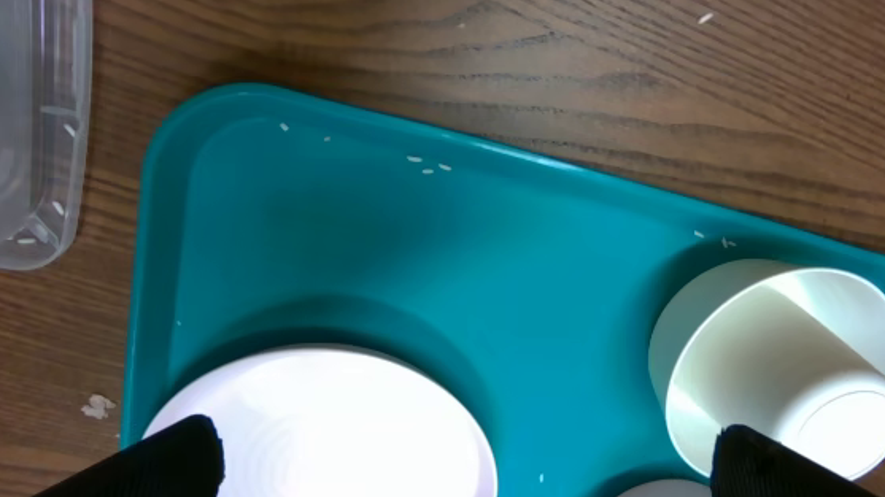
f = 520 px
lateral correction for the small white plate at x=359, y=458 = left
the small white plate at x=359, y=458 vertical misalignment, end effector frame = down by 15.2 cm
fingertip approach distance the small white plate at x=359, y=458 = 13.8 cm
